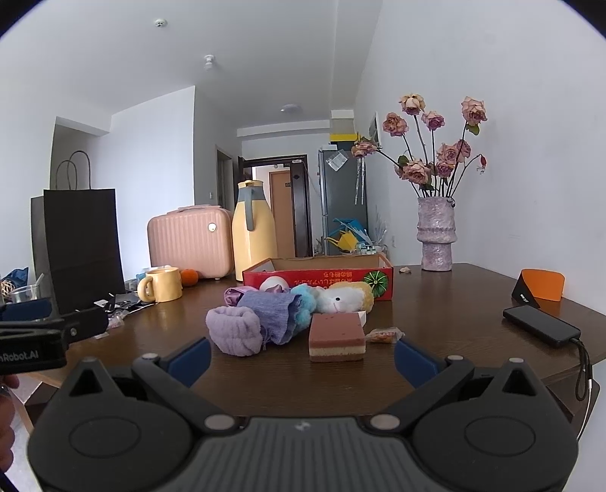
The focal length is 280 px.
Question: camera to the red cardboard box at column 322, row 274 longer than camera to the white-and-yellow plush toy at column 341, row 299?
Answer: Yes

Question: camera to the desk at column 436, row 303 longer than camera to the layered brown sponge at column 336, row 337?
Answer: Yes

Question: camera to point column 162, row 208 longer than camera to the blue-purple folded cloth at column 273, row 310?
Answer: Yes

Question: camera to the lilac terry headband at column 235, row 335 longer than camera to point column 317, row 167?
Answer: No

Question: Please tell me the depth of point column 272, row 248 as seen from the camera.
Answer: 0.870 meters

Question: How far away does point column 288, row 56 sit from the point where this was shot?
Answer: 2.342 meters

